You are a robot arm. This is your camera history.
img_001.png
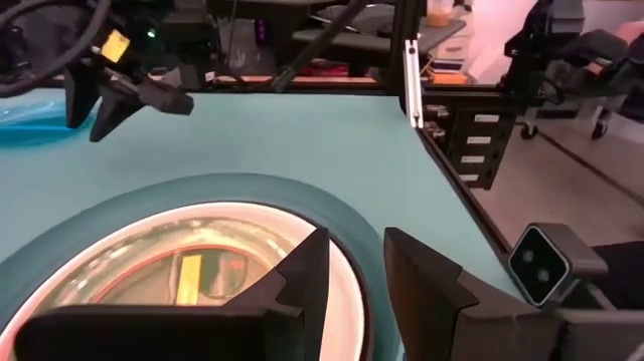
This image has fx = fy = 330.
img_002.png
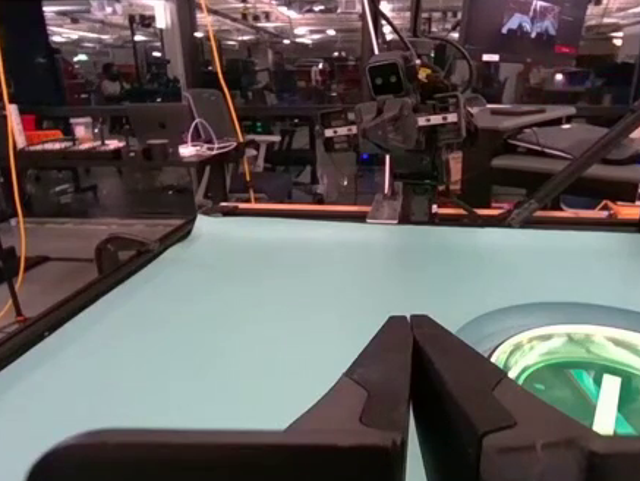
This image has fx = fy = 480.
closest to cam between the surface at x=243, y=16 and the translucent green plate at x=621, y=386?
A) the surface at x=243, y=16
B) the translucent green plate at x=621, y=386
B) the translucent green plate at x=621, y=386

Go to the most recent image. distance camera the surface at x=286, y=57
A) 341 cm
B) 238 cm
A) 341 cm

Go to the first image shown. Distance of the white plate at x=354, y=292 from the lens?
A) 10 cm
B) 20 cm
B) 20 cm

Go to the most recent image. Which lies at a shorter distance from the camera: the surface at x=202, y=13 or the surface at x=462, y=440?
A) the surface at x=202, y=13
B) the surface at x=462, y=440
B) the surface at x=462, y=440

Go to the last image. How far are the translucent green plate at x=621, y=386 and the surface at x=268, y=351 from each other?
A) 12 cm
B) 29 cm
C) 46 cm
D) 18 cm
B) 29 cm

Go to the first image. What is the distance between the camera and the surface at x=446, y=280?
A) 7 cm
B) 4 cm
A) 7 cm

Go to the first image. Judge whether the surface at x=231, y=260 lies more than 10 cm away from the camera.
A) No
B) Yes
B) Yes

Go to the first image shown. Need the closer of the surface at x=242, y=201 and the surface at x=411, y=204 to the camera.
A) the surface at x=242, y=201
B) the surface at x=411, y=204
A) the surface at x=242, y=201

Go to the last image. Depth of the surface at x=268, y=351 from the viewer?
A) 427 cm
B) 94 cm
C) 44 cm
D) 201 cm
C) 44 cm

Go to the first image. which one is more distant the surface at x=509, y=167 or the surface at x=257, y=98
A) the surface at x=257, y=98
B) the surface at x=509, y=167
B) the surface at x=509, y=167

